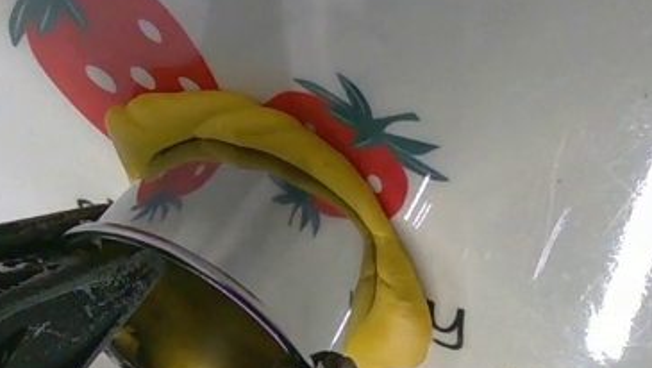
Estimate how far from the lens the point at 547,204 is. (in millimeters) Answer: 128 mm.
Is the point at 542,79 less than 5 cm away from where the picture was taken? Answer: Nope.
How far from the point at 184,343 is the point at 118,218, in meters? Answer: 0.040 m.
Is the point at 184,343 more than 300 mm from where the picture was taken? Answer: Nope.
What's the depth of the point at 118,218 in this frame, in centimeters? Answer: 13.8 cm.
